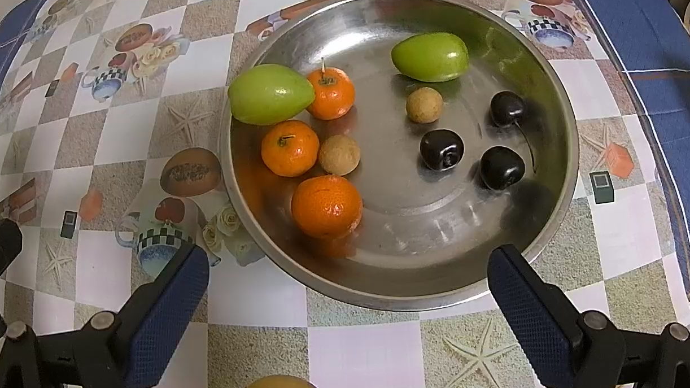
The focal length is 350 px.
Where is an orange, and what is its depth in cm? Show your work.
Pixel: (289, 150)
Endpoints: (269, 169), (311, 128)
Apparent size = sqrt((311 - 269)^2 + (169 - 128)^2) = 59 px
True size ≈ 3.6 cm
Distance from the camera = focal length * true size / apparent size = 350 * 3.6 / 59 = 21.4 cm
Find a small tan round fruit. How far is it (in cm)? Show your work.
Pixel: (339, 152)
Endpoints: (320, 150), (359, 160)
Apparent size = sqrt((359 - 320)^2 + (160 - 150)^2) = 40 px
True size ≈ 2.5 cm
Distance from the camera = focal length * true size / apparent size = 350 * 2.5 / 40 = 21.9 cm
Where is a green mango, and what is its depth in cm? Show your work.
Pixel: (267, 94)
Endpoints: (230, 106), (308, 81)
Apparent size = sqrt((308 - 230)^2 + (106 - 81)^2) = 82 px
True size ≈ 5.1 cm
Distance from the camera = focal length * true size / apparent size = 350 * 5.1 / 82 = 21.8 cm
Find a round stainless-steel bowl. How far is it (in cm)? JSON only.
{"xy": [427, 234], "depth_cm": 20.6}
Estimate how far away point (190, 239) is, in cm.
21.6
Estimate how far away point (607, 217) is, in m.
0.192
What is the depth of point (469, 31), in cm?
25.2
